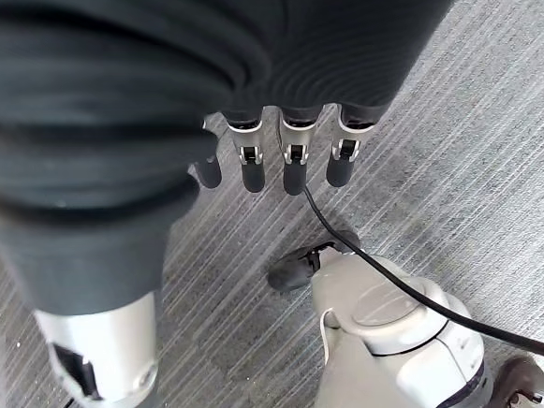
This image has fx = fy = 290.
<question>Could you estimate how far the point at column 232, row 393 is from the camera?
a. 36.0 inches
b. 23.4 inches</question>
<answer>b</answer>
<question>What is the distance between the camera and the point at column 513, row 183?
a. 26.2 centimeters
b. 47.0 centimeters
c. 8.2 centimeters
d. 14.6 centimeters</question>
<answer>b</answer>
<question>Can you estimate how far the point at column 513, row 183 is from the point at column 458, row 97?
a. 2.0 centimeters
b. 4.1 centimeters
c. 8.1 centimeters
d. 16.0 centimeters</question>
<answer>d</answer>
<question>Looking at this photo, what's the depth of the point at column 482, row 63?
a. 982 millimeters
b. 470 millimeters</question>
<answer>b</answer>
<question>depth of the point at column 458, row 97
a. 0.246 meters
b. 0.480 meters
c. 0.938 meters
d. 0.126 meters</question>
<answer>b</answer>
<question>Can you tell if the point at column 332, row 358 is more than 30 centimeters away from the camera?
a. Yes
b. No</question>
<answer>b</answer>
